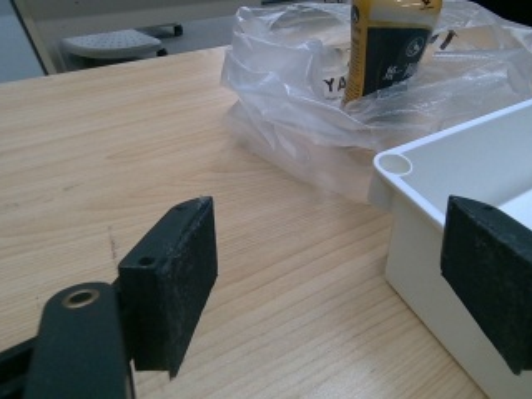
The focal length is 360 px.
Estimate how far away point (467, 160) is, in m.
0.22
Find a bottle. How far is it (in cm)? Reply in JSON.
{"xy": [391, 22], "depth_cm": 22.2}
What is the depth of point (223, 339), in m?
0.19
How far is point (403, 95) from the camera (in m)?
0.21
